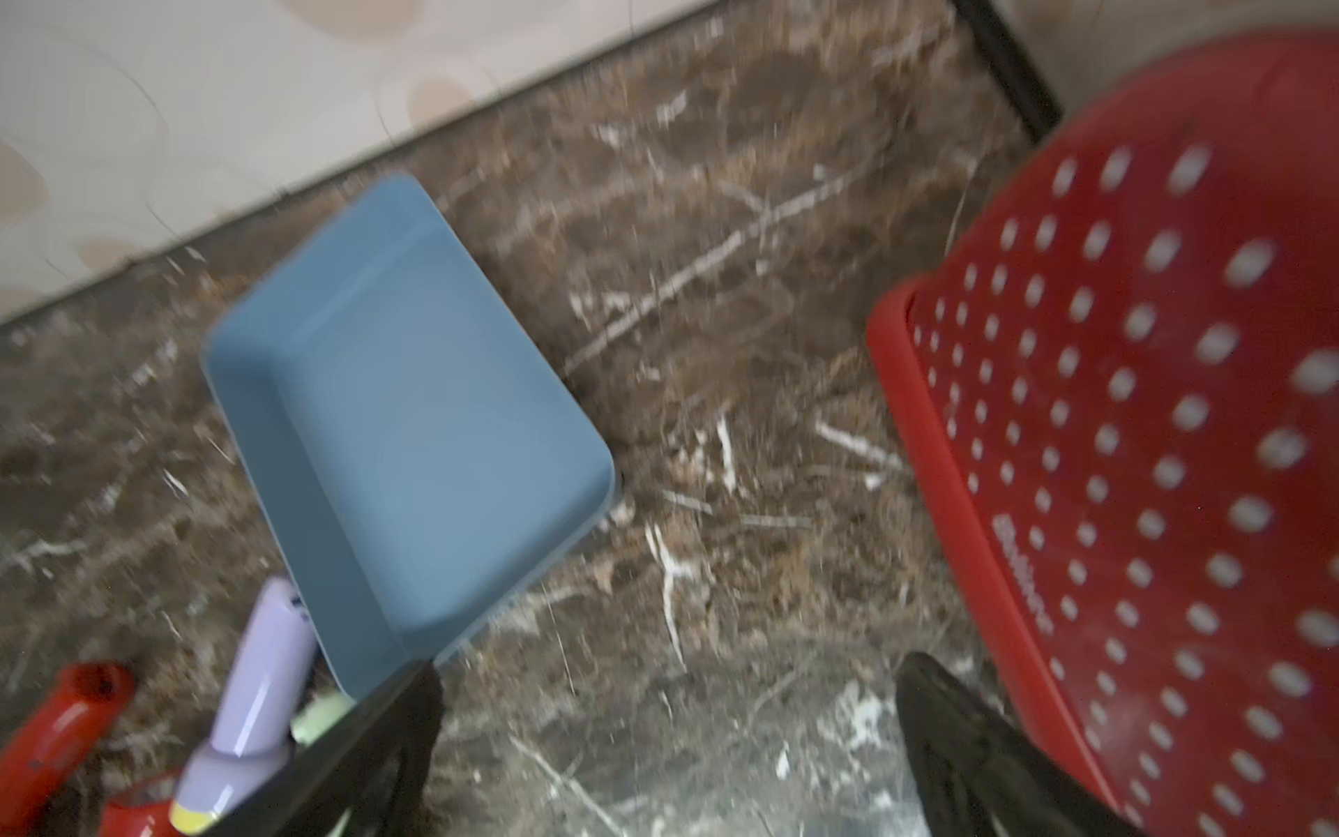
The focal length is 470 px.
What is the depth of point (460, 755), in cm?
27.0
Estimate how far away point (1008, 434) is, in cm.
18.0
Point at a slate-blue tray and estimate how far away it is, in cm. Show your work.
Position in the image: (425, 455)
Opposite edges: (267, 277), (501, 603)
Span in the image = √((501 - 267)² + (603 - 277)²) = 401 px
Actual span ≈ 26.4 cm
Distance = focal length × actual span / span in the image = 470 × 26.4 / 401 = 30.9 cm
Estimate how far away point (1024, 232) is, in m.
0.154
